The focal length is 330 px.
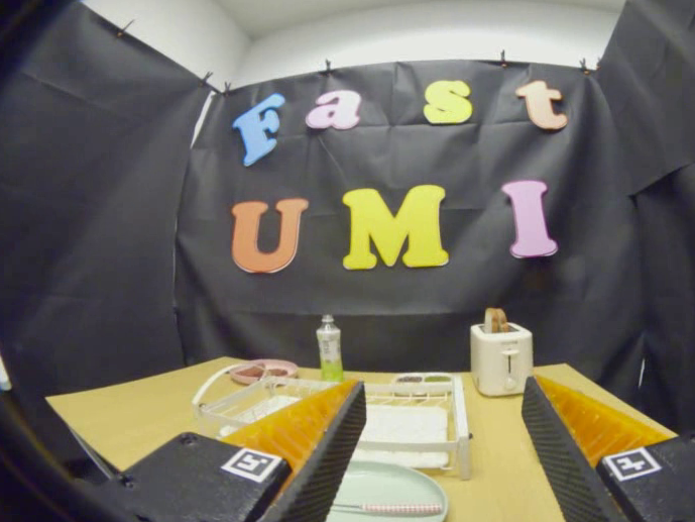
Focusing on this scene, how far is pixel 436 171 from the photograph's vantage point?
3.513 ft

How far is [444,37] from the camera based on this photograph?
1.212 metres

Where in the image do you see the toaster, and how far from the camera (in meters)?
(499, 358), 0.600 meters

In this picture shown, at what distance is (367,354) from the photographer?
39.89 inches

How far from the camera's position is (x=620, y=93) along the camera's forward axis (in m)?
0.738

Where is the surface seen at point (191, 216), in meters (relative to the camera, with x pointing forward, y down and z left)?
(1.232, -0.198, 0.673)

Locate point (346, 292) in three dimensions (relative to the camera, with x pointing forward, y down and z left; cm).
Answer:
(106.6, 11.6, 0.6)

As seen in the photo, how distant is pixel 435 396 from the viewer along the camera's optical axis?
0.631 meters

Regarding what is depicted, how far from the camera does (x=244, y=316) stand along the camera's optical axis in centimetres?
113.8

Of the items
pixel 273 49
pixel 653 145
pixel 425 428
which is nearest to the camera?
pixel 425 428

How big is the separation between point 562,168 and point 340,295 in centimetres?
92.9

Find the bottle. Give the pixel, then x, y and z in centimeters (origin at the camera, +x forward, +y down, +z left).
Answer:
(329, 349), at (78.5, 24.9, 5.5)

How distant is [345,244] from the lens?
1.095m

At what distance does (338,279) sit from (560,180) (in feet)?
2.838

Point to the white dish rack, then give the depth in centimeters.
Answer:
(410, 420), 52.0 centimeters

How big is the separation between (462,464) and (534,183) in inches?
40.57

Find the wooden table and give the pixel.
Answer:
[499, 511]

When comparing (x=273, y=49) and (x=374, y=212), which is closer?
(x=374, y=212)

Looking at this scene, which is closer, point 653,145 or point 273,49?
point 653,145

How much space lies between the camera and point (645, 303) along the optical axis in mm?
742

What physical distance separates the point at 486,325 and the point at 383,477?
0.505 m
